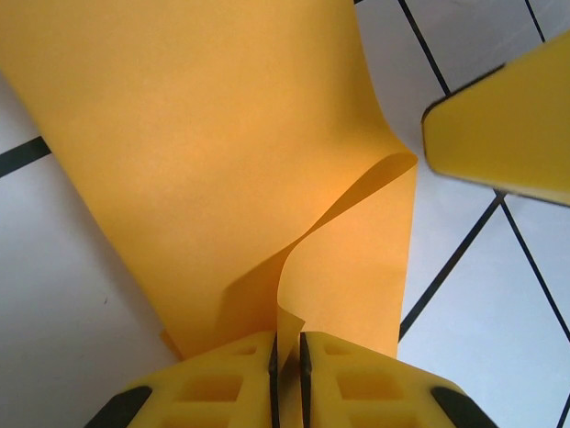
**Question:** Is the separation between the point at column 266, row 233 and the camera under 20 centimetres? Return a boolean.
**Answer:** True

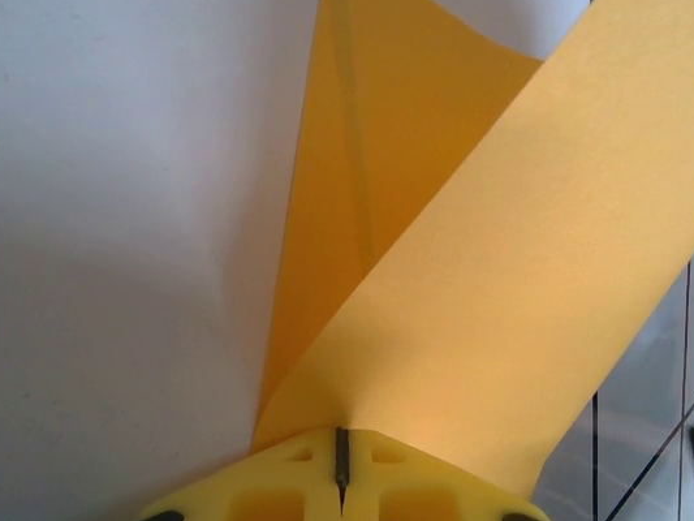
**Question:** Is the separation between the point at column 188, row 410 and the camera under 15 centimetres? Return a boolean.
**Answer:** True

